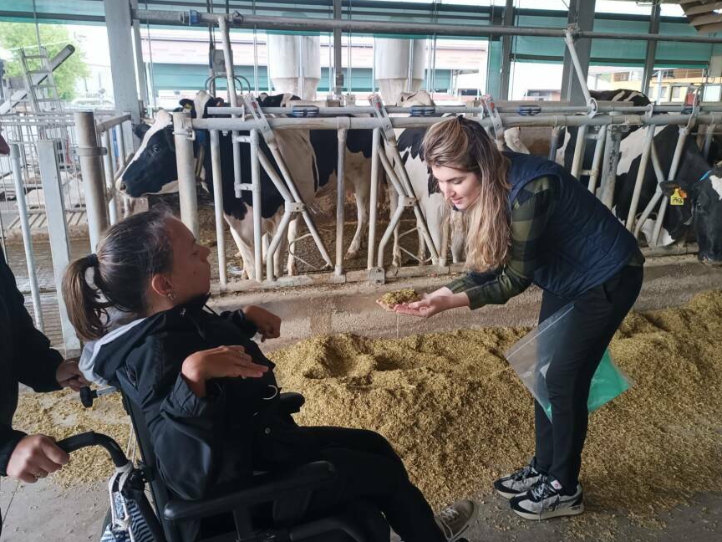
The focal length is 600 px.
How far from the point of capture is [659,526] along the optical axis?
7.14 ft

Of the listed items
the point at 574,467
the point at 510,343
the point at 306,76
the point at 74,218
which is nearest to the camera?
the point at 574,467

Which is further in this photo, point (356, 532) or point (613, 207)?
point (613, 207)

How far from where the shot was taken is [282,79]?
12018mm

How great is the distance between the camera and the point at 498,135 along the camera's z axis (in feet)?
12.0

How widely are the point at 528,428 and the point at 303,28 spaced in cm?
251

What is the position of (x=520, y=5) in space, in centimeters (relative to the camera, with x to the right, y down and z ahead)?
(386, -642, 1468)

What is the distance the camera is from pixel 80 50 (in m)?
20.3

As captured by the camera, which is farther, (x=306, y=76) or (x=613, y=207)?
(x=306, y=76)

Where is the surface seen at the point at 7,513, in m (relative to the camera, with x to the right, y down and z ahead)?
(-1.34, 0.92, 2.23)

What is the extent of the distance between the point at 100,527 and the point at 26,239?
1.60 metres

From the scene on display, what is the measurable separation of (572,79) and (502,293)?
6.70m

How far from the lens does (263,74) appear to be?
1668cm

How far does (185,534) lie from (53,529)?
4.06 feet

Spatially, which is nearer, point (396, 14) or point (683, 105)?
point (683, 105)

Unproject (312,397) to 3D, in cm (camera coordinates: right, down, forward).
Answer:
(-24, 62, 290)

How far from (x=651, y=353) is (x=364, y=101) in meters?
12.5

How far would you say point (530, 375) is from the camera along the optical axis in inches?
85.9

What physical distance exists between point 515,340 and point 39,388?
289cm

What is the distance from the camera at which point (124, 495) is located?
3.92ft

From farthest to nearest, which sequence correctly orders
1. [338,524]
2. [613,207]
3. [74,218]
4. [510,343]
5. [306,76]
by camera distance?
[306,76], [74,218], [613,207], [510,343], [338,524]

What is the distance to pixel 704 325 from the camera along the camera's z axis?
3954 millimetres

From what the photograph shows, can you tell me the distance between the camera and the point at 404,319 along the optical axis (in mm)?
3756
